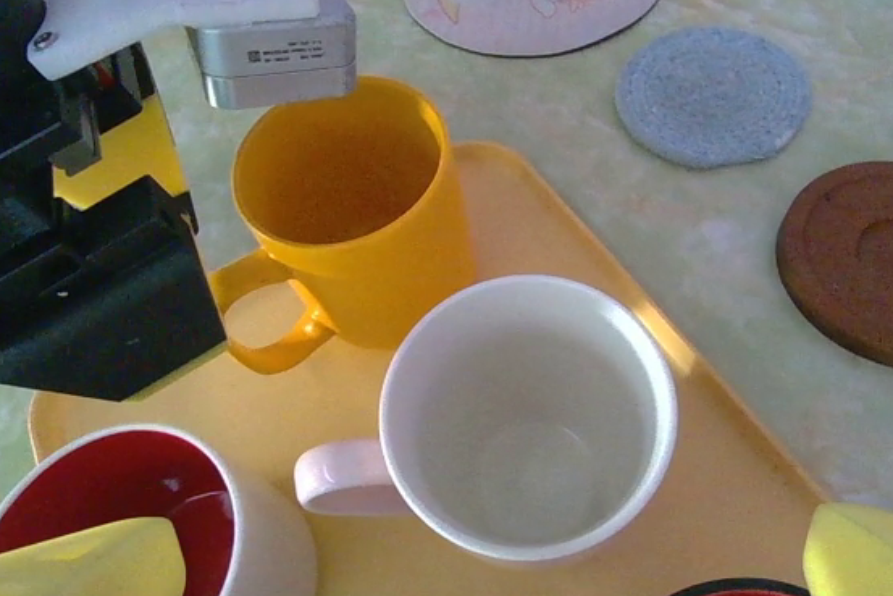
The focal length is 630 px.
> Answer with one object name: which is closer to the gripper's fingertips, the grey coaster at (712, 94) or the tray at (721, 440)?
The tray
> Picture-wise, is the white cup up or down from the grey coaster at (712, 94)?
Down
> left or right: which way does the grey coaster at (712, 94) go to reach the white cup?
Left
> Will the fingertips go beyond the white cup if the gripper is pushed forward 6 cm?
No
